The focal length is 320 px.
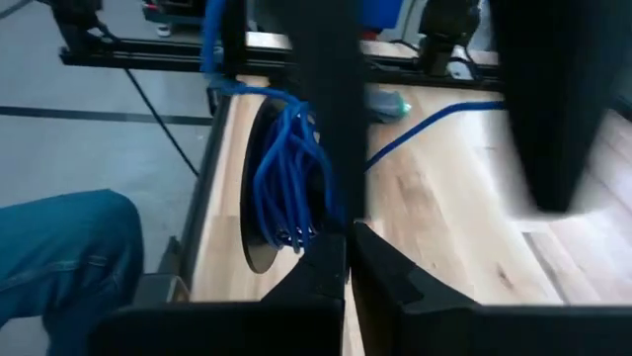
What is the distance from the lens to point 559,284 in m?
0.332

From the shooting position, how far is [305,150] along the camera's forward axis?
4.46 inches

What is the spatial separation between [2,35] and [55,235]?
8.462ft

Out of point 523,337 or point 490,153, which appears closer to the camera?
point 523,337

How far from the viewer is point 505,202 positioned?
40.9 cm

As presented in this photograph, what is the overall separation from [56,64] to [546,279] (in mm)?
2543

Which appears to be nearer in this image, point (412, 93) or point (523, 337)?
point (523, 337)

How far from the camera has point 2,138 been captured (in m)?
1.455

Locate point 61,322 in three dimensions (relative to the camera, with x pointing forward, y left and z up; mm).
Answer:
(486, 393, -219)

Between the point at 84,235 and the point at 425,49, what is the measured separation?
626 mm

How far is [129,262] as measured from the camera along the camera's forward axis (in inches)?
20.02

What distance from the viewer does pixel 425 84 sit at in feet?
1.948

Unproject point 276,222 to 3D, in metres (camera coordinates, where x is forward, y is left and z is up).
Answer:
(0.117, 0.015, -0.015)

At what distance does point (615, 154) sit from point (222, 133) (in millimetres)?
619

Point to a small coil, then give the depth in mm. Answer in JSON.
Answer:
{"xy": [286, 178], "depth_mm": 111}

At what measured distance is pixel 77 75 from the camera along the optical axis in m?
1.855

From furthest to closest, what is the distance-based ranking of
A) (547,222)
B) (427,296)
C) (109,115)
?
(109,115), (547,222), (427,296)

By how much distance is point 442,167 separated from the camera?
444 mm
